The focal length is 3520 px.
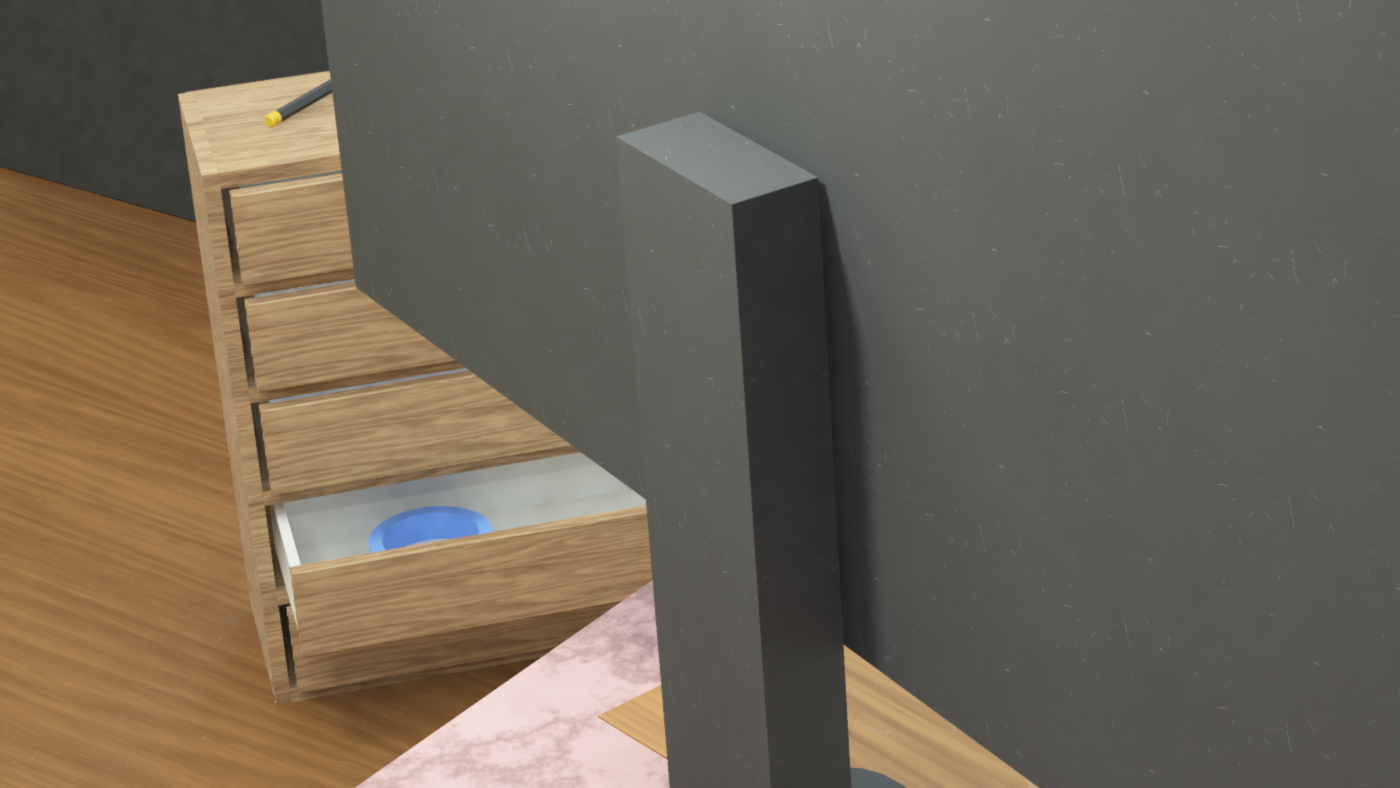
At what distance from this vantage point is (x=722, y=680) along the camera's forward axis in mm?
931

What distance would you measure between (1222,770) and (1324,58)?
0.18 meters

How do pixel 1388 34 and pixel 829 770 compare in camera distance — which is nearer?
pixel 1388 34

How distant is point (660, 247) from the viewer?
0.89 meters

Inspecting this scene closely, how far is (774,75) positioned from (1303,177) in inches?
7.90

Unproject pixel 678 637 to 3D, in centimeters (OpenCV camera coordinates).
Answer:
(-0.6, 6.5, 94.6)

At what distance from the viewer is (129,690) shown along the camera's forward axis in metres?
2.81

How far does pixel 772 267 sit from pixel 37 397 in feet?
8.23

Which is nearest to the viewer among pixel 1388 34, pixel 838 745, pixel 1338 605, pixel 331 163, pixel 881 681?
pixel 1388 34

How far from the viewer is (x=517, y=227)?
1.02 m

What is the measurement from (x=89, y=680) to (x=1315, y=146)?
2.23 meters

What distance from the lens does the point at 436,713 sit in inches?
108.03

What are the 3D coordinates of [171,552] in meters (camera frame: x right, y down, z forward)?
(-0.451, 0.135, 3.004)

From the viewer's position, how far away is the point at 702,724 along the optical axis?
0.95 m

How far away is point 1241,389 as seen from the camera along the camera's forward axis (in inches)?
28.99

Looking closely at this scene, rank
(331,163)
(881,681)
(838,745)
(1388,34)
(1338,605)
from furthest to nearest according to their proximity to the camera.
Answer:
(331,163)
(881,681)
(838,745)
(1338,605)
(1388,34)

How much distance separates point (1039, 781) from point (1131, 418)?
121 millimetres

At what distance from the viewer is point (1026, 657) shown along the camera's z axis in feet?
2.77

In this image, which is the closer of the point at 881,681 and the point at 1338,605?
the point at 1338,605

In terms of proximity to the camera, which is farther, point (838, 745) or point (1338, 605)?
point (838, 745)

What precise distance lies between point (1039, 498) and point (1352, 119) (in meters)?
0.17

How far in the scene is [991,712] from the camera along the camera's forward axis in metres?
0.87

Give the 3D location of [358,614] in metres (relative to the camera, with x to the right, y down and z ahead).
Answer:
(-0.255, 0.165, 2.629)
